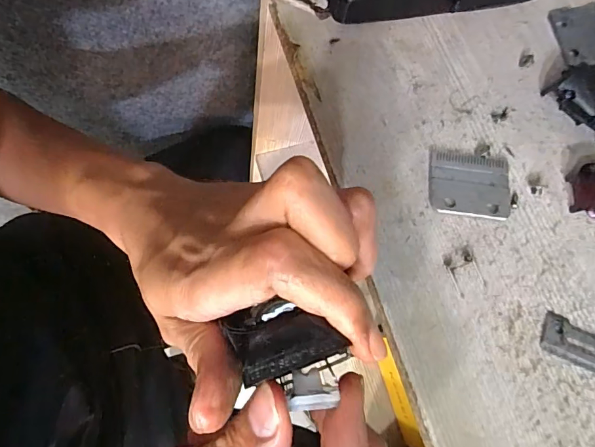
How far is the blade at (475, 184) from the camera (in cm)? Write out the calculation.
Edge pixels: (428, 184), (510, 184)
Actual size ≈ 4.9 cm
Size in pixels = 510 - 428 = 82 px
Focal length ≈ 420 px
Depth = focal length × actual size / size in pixels = 420 × 4.9 / 82 = 25.1 cm
